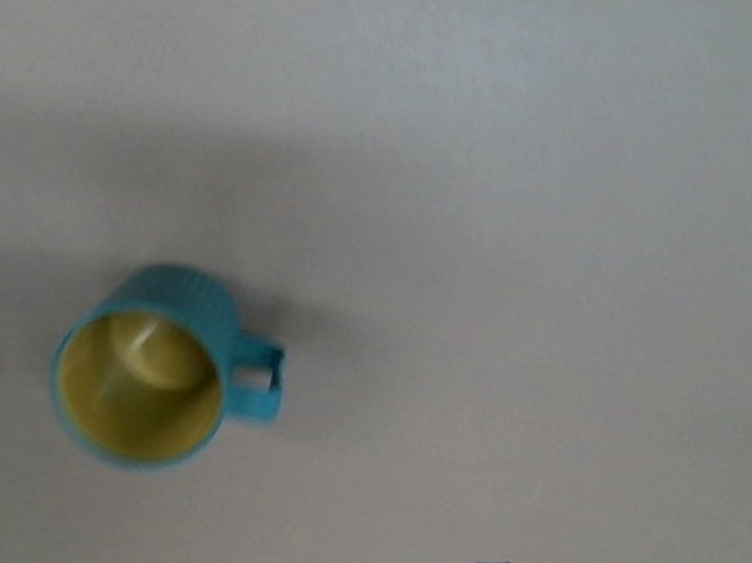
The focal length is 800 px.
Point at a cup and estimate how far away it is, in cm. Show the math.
Pixel: (142, 392)
Opposite edges: (88, 446), (238, 313)
Apparent size = √((238 − 88)² + (446 − 313)²) = 200 px
Real size ≈ 10.7 cm
Distance from the camera = focal length × real size ÷ apparent size = 800 × 10.7 ÷ 200 = 42.8 cm
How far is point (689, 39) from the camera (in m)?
0.401
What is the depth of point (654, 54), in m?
0.404
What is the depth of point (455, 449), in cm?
46.5
